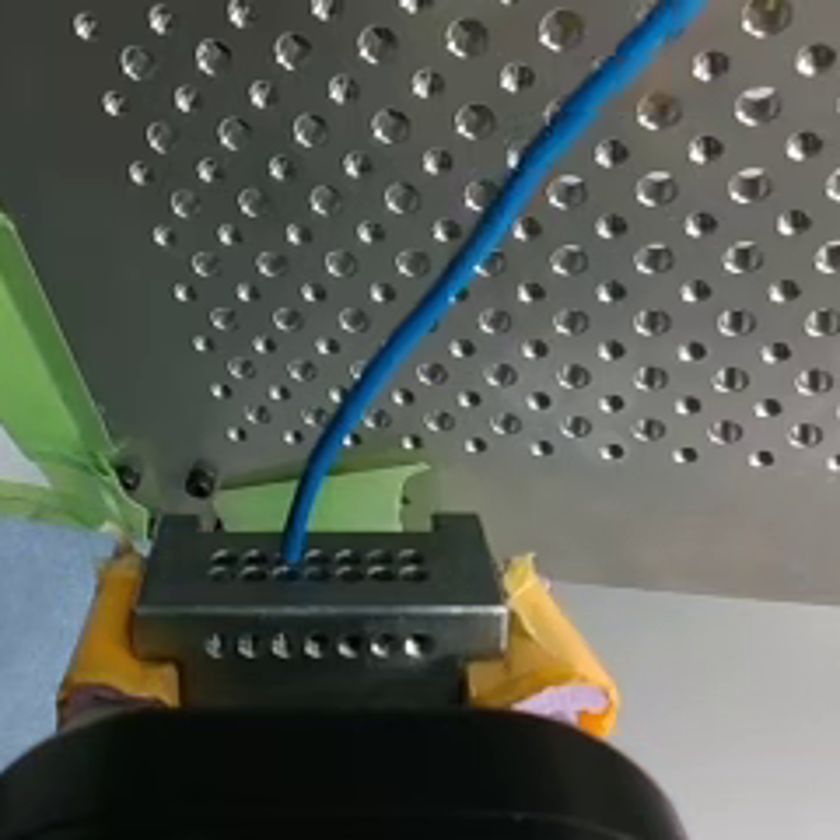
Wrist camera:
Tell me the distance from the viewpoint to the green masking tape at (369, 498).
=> Approx. 36.0 cm.
